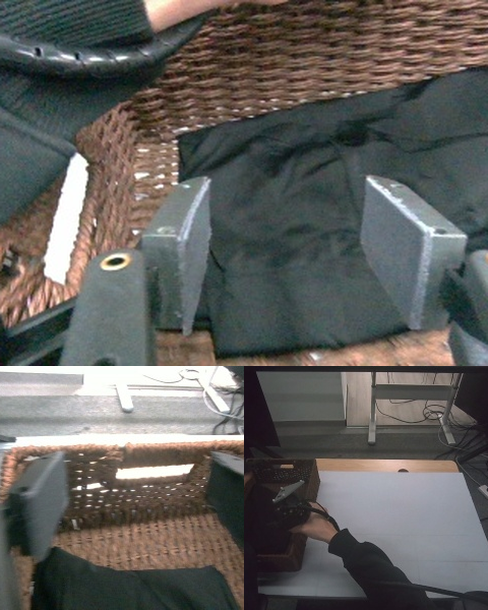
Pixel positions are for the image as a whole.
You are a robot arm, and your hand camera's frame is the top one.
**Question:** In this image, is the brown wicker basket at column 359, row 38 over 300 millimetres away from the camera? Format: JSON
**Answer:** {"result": false}

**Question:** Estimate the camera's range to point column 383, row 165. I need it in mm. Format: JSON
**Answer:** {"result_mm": 257}

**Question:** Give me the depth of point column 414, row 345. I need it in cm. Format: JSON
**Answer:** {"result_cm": 18.1}

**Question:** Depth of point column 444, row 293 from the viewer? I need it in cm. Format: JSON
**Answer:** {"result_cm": 7.0}

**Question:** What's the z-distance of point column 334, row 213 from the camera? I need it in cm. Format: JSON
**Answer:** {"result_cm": 23.6}

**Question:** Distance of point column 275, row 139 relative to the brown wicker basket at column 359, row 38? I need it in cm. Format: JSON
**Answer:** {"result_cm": 10.2}

